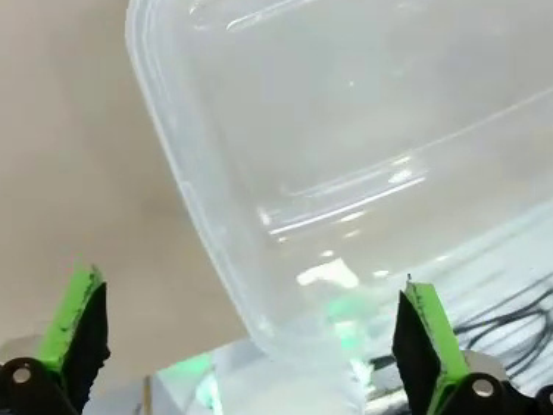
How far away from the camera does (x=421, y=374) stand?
119 millimetres

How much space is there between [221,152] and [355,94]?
0.09m

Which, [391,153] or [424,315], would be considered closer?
[424,315]

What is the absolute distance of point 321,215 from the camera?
0.35 metres

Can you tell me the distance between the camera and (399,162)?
34.4 centimetres

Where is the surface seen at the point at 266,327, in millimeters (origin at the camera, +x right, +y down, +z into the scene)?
(-6, 85, 373)

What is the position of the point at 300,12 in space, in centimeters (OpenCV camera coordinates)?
(1.5, -11.2, 29.4)

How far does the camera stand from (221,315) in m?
0.36

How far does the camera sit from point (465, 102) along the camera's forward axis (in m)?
0.34

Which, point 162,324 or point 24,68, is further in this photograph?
point 162,324

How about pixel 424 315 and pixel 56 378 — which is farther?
pixel 424 315

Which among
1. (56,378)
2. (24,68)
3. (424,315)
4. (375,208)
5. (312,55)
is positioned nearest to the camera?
(56,378)

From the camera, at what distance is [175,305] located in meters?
0.35

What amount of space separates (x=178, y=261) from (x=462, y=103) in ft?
0.70

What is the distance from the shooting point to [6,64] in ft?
0.87

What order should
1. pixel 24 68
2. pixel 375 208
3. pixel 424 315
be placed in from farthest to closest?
1. pixel 375 208
2. pixel 24 68
3. pixel 424 315

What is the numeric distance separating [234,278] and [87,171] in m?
0.12

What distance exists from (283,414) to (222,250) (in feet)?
0.56

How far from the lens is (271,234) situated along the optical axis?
0.34 metres

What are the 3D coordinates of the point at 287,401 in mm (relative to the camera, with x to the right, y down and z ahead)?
(12, 164, 435)

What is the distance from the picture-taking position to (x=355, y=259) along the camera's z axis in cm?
36.5

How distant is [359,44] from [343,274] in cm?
15.5

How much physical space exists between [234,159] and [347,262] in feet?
0.36
